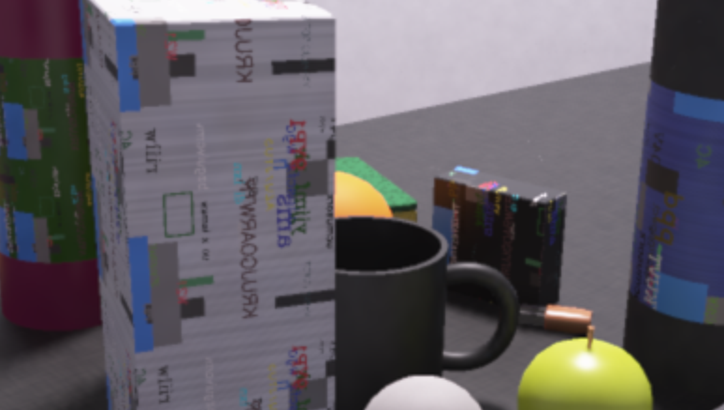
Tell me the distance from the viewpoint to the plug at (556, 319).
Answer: From the look of it, the plug at (556, 319) is 26.1 inches from the camera.
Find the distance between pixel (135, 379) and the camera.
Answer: In camera coordinates, pixel (135, 379) has a depth of 15.7 inches.
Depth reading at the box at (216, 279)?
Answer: Seen from the camera, the box at (216, 279) lies at a depth of 15.6 inches.
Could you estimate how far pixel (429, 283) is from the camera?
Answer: The estimated depth of pixel (429, 283) from the camera is 21.6 inches.
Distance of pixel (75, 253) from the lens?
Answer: The camera's distance to pixel (75, 253) comes out to 25.7 inches.
